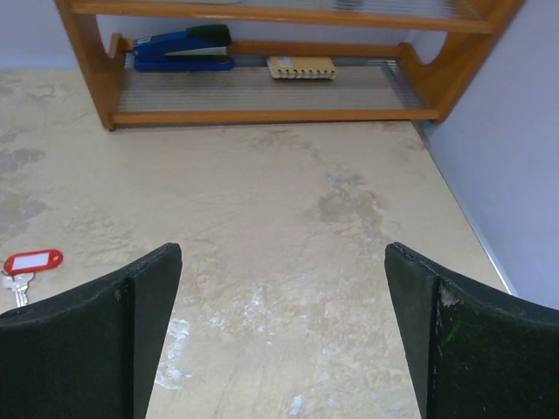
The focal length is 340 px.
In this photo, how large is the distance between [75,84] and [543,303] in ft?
2.203

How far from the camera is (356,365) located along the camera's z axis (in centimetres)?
30.8

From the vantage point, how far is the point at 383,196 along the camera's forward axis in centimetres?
42.8

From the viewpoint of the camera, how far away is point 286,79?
0.554m

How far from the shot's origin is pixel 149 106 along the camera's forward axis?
19.06 inches

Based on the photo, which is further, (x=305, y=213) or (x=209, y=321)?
(x=305, y=213)

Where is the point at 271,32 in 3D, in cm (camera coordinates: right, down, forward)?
(-2.3, -29.6, 55.6)

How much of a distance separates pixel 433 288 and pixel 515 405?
3.7 cm

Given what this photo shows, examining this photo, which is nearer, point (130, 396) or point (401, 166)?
point (130, 396)

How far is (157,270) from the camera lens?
12.2 cm

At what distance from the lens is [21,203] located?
1.216 feet

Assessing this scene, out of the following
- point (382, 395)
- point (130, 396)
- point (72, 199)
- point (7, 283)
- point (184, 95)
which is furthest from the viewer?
point (184, 95)

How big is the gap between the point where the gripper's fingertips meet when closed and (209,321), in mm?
200

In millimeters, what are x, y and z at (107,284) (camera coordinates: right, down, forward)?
(-50, 20, 96)

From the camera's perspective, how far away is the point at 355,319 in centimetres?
33.3

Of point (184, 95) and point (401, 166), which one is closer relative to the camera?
point (401, 166)

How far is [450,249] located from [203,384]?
0.977ft

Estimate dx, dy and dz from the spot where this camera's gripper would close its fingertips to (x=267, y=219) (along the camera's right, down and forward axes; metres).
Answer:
(-0.019, -0.010, 0.241)

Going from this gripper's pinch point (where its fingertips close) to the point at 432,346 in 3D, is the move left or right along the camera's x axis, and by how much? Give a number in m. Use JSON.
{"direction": "right", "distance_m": 0.046}

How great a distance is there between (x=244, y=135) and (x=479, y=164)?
0.320m

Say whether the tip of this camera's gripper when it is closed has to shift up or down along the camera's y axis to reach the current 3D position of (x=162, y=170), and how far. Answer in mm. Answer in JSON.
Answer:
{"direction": "up", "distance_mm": 69}

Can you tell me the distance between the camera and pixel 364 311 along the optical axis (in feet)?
1.110

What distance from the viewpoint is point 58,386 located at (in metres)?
0.070

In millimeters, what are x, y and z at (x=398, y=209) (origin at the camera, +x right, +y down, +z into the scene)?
(139, -6, 419)

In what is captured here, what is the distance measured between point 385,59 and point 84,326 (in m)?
0.668

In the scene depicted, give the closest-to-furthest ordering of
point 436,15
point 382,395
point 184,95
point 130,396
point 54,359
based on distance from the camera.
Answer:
point 54,359, point 130,396, point 382,395, point 436,15, point 184,95
